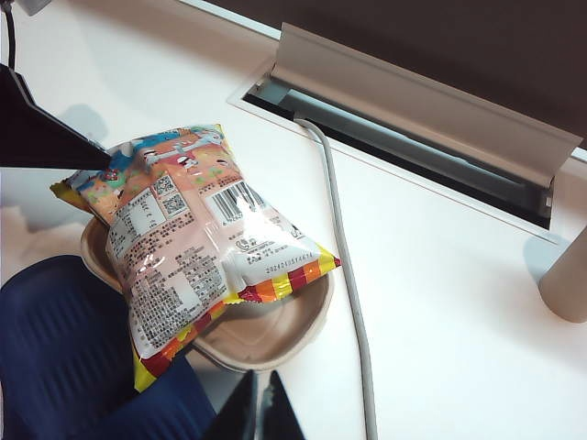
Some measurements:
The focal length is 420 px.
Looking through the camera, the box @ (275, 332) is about 33 centimetres away.
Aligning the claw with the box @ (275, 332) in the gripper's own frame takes 1 centimetre left and 17 centimetres down.
